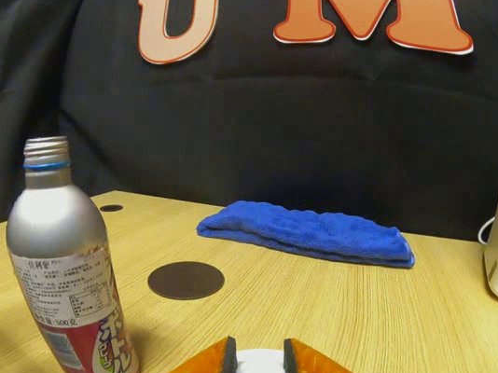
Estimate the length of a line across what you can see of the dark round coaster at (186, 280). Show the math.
Actual span ≈ 10.1 cm
Edge pixels: (147, 281), (224, 281)
Apparent span = 224 − 147 = 77 px
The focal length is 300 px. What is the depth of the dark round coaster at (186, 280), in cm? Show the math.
Depth = focal length × actual span / apparent span = 300 × 10.1 / 77 = 39.4 cm
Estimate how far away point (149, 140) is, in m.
0.71
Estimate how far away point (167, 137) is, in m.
0.69
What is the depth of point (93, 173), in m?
0.85
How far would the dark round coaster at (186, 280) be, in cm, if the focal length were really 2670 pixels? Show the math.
Depth = focal length × actual span / apparent span = 2670 × 10.1 / 77 = 350.2 cm
